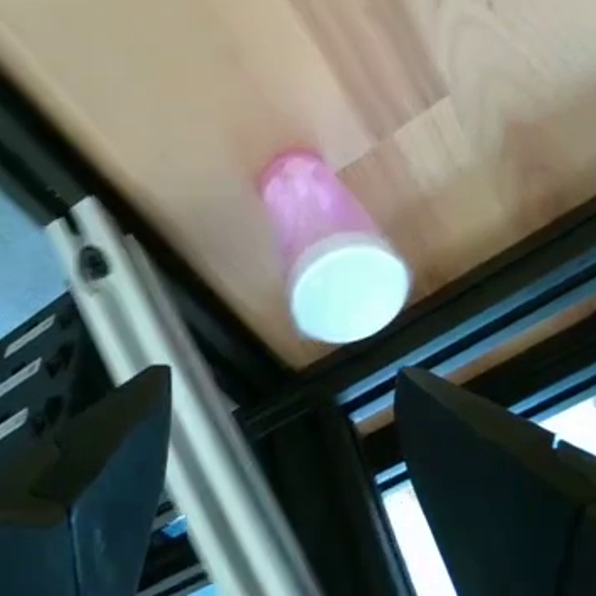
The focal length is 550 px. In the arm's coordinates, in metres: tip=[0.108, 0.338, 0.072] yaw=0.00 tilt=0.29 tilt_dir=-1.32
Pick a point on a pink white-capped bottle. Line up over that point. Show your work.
Pink white-capped bottle: at (317, 243)
Spot straight below the gripper: (256, 205)
Offset right in the image: about 0.008 m
Offset up in the image: about 0.017 m (measured in the arm's xy plane; from this camera angle, the point appears below the landing spot)
Image right, in the arm's axes = (cos(yaw), sin(yaw)) = (cos(0.00), sin(0.00)) = (1.000, 0.000)
Image up, in the arm's axes = (-sin(yaw), cos(yaw)) = (0.000, 1.000)
Move = offset right * image right + offset up * image up = 0.008 * (1.000, 0.000) + 0.017 * (0.000, 1.000) = (0.008, 0.017) m
Target = tip + move = (0.108, 0.338) + (0.008, 0.017) = (0.116, 0.355) m
Distance to move = sqrt(0.008^2 + 0.017^2) = 0.019 m
Lined up to begin with (within 0.02 m)? 0.019 < 0.02, so yes
